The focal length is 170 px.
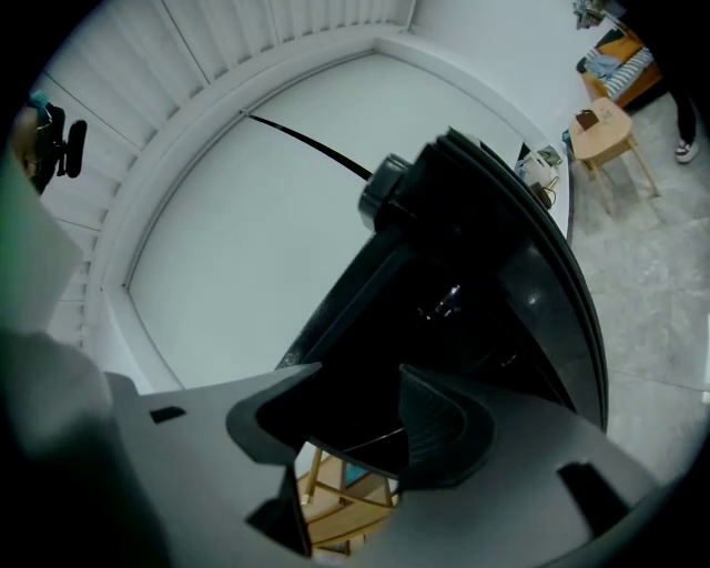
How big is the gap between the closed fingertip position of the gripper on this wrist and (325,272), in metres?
0.72

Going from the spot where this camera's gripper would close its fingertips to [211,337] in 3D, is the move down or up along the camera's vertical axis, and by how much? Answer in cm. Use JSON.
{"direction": "down", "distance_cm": 25.5}

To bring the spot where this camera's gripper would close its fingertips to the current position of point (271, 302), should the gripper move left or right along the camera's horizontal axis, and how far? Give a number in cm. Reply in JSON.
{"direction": "left", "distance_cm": 42.3}

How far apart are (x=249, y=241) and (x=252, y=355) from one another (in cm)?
60.8

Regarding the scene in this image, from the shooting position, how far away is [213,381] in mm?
737

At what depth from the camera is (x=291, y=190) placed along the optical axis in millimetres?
818

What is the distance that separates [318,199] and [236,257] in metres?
0.54

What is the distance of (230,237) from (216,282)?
0.26 meters

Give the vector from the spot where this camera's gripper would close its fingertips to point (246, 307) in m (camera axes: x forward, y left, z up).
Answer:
(0.666, 0.566, -0.071)

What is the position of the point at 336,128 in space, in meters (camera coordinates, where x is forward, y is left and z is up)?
(0.839, 0.134, 0.995)

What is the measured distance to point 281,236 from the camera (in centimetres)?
80.1

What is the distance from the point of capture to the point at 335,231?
813 mm

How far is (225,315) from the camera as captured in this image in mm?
765

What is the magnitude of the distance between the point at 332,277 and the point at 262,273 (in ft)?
1.19

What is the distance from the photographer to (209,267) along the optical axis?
0.78 metres

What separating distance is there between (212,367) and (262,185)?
1.11 meters

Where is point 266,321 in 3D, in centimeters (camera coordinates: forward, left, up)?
(77.3, 45.6, -18.8)

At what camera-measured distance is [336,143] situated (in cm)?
83.0

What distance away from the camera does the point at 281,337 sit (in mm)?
771

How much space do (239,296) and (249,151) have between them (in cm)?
95.7

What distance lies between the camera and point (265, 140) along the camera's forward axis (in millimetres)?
835

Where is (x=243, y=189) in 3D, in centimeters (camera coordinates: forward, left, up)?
(81.0, 68.1, 56.6)
